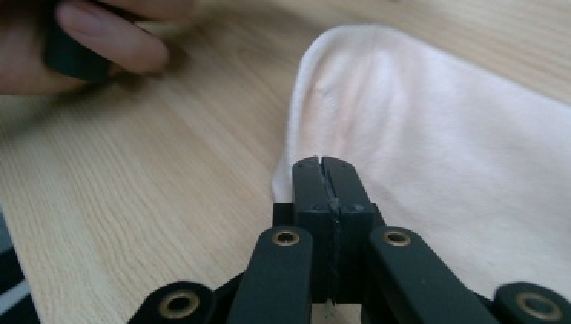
Is the cloth at (476, 151) nearer than 6.1 centimetres to the camera or not? Return a boolean. -> False
Is point (462, 6) nearer than 7 centimetres to the camera or not? Return a boolean. -> False
Is point (221, 221) nearer than 6 centimetres to the camera or not? Return a boolean. -> False
Is point (163, 103) nearer than 8 centimetres to the camera or not? Return a boolean. -> False
Is point (445, 243) nearer than 4 centimetres to the camera or not? Return a boolean. -> False
Is point (114, 105) nearer than 11 centimetres to the camera or not? Return a boolean. -> False
What's the distance from my viewpoint to point (467, 23)? -> 15.9 centimetres
